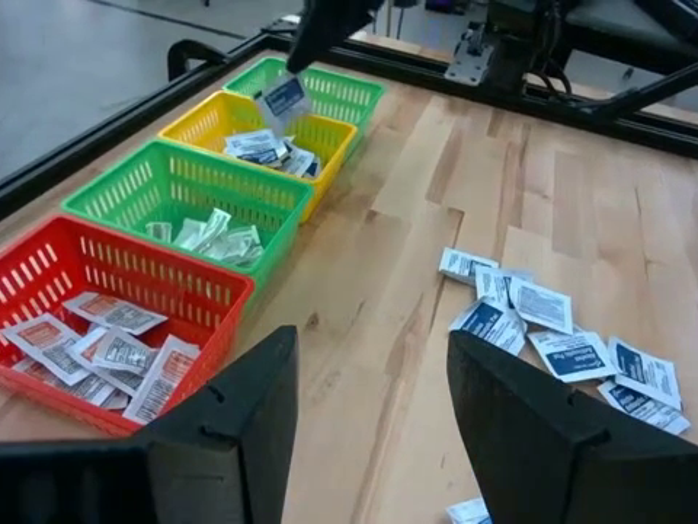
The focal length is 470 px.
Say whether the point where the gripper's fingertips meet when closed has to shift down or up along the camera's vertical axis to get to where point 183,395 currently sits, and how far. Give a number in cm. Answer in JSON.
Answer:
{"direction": "down", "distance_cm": 5.1}

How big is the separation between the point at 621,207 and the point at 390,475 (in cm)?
41.4

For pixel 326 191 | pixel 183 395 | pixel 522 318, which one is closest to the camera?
pixel 183 395

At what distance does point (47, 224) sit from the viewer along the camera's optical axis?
0.305m

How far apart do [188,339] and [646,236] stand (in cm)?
45.4

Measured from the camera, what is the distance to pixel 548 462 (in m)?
0.066

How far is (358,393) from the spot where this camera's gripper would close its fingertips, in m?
0.210

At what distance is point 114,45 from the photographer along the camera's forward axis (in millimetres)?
2769

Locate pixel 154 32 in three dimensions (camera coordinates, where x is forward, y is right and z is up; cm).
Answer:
(299.2, -125.1, 147.6)

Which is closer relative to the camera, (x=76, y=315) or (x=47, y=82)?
(x=76, y=315)

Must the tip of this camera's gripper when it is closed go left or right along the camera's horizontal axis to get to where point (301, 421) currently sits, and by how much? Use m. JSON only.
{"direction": "left", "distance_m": 0.036}

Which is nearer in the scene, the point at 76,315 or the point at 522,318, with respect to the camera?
the point at 76,315

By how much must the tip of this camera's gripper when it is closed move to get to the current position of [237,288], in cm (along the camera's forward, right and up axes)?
(18.6, -7.7, 0.3)

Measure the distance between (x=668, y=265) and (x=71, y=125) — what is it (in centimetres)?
234.5

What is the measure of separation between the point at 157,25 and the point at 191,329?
339.6 cm

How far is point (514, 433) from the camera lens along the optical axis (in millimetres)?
75

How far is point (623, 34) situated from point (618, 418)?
0.975m

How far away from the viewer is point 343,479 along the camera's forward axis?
0.873 ft

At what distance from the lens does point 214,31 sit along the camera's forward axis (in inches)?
122.27

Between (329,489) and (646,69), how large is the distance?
0.932m

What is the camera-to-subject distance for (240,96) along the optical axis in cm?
47.6

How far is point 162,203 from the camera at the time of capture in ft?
1.356

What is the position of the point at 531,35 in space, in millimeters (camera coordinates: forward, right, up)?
(617, 237, 294)

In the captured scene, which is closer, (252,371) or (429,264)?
(252,371)

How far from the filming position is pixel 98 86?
7.825ft

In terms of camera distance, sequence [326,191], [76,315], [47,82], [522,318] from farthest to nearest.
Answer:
1. [47,82]
2. [326,191]
3. [522,318]
4. [76,315]

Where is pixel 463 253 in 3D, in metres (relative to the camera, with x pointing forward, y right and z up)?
(0.423, 0.101, 0.007)
